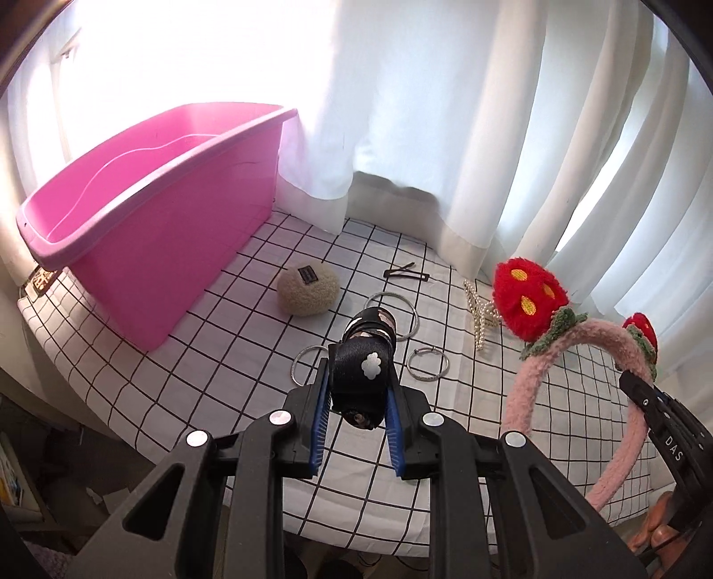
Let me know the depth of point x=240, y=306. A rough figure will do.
~31 cm
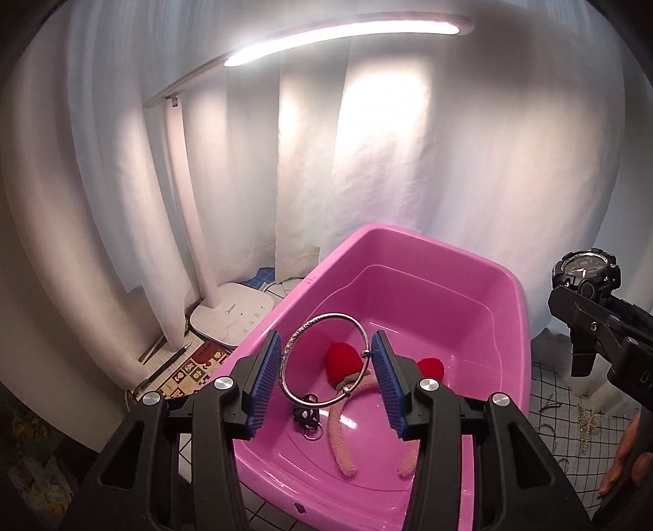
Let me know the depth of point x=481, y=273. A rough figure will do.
~31 cm
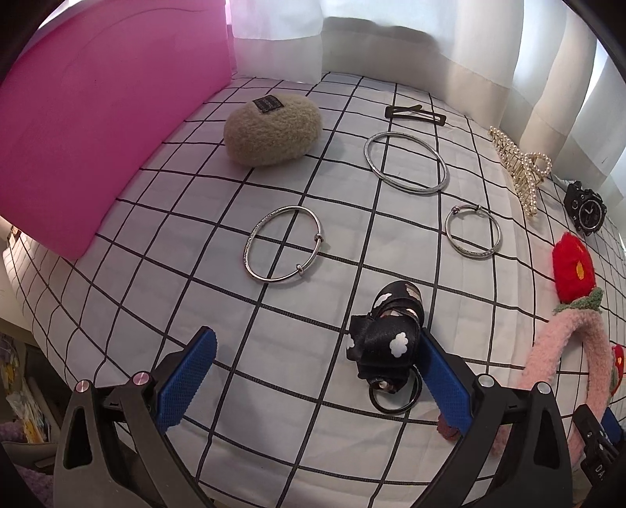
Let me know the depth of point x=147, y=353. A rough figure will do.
~11 cm
